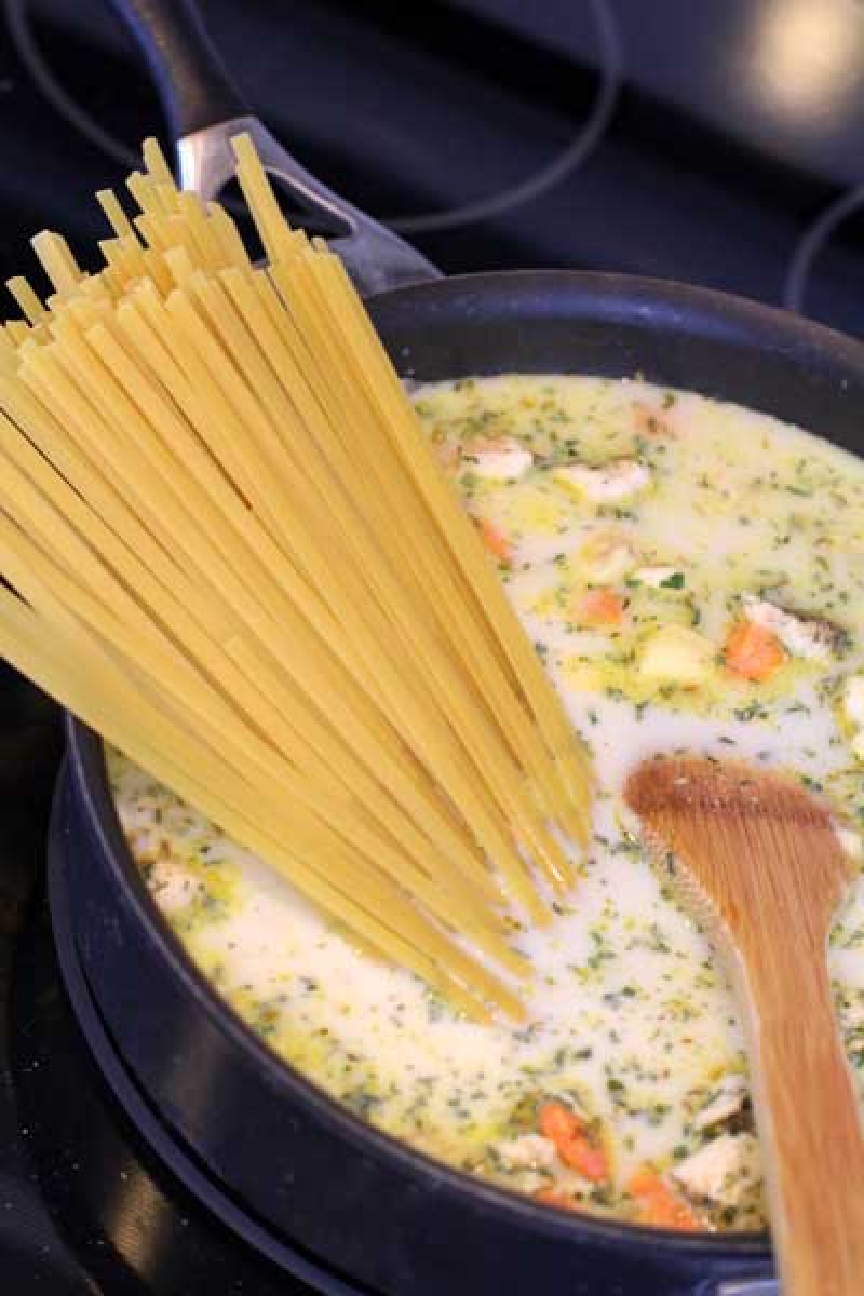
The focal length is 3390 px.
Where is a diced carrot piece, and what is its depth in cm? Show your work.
Position in the image: (573, 1141)
Opposite edges: (543, 1104), (601, 1180)
Span in the image = √((601 - 543)² + (1180 - 1104)²) = 96 px
True span ≈ 2.4 cm
Distance from the camera = focal length × true span / span in the image = 3390 × 2.4 / 96 = 84.8 cm
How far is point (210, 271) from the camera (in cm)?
91.2
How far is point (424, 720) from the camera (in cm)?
86.7
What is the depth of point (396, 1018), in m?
0.87
